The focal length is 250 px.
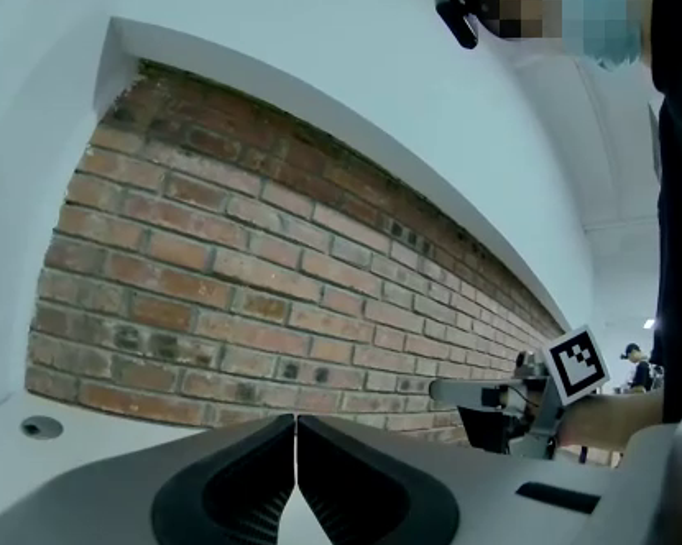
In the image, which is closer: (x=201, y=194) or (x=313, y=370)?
(x=201, y=194)

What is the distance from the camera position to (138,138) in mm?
351

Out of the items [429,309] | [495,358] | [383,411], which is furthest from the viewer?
[495,358]

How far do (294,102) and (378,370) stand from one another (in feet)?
2.133

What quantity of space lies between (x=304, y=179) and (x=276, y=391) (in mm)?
470

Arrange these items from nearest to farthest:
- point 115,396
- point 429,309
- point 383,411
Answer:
point 115,396 < point 383,411 < point 429,309

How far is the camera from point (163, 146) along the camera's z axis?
378 millimetres

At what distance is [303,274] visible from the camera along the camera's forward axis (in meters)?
0.526

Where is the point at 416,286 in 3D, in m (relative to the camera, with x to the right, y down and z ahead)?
(0.223, 0.039, 0.734)

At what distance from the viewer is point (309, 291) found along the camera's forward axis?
20.88 inches

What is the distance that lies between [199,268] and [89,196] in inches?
9.74

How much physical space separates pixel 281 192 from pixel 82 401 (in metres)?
0.567

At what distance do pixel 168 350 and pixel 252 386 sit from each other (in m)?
0.178

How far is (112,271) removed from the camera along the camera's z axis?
31.4cm

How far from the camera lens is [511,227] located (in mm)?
853

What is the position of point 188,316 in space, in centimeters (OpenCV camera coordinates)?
(-27.0, 7.5, 38.3)

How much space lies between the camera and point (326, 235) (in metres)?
0.568

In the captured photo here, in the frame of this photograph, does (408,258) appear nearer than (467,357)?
Yes

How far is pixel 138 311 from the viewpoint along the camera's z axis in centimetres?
33.4

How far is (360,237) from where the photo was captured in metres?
0.625

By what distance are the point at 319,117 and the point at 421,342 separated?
651mm

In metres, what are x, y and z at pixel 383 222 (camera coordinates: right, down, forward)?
(0.116, -0.135, 0.675)

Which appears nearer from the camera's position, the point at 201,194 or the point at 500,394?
the point at 500,394
